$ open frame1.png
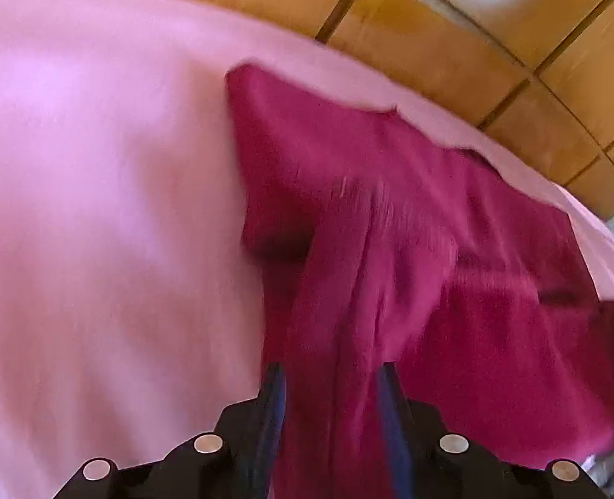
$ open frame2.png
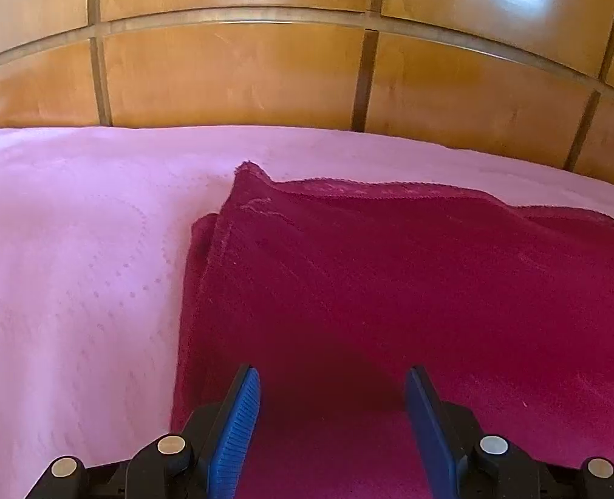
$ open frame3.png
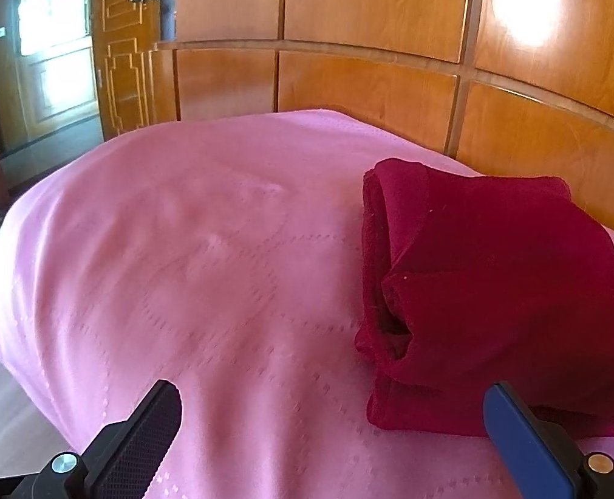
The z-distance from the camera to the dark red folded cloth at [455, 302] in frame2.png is 190 millimeters.
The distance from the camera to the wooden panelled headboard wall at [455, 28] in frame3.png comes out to 506 millimeters.
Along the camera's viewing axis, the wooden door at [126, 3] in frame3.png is 1499 millimeters out.
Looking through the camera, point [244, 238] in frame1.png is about 220 millimeters away.
